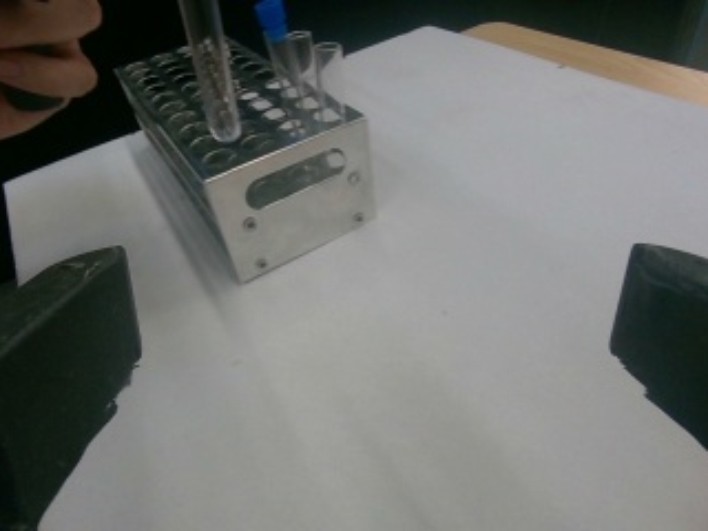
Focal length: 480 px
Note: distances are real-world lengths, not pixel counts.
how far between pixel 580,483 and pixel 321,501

about 10.1 centimeters

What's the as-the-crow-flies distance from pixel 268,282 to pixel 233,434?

about 9.9 centimeters

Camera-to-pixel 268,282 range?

about 29.2 centimeters

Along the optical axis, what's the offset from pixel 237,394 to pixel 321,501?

about -4.2 centimeters

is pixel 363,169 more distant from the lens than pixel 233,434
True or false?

true

